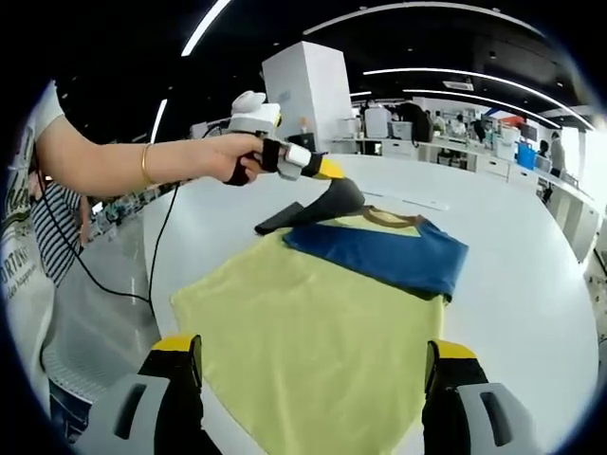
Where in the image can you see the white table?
(531, 284)

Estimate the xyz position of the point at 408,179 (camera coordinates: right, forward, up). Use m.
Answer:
(0.339, 0.615, 0.234)

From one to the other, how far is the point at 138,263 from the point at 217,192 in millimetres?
529

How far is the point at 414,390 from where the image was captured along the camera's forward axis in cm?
12.9

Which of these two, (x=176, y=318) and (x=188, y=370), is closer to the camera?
(x=188, y=370)

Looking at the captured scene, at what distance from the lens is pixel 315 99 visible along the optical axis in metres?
2.366

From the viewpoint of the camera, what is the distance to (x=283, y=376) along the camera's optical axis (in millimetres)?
166

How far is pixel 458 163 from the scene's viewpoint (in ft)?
11.341

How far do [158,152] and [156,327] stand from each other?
10.18 inches

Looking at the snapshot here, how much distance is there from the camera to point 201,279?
0.315 m

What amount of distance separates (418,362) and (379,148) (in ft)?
8.628

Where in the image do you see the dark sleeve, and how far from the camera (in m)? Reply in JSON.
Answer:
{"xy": [337, 201], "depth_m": 0.298}

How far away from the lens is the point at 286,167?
251mm

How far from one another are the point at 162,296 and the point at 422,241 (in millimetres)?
472

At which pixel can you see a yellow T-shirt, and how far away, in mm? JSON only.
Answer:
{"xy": [313, 303], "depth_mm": 242}

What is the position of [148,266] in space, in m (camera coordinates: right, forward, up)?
(-0.410, 0.384, -0.051)

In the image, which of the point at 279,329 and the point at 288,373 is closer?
the point at 288,373

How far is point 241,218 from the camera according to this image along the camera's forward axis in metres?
0.515

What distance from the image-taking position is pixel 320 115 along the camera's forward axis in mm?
2523

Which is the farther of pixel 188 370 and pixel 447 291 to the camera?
pixel 447 291
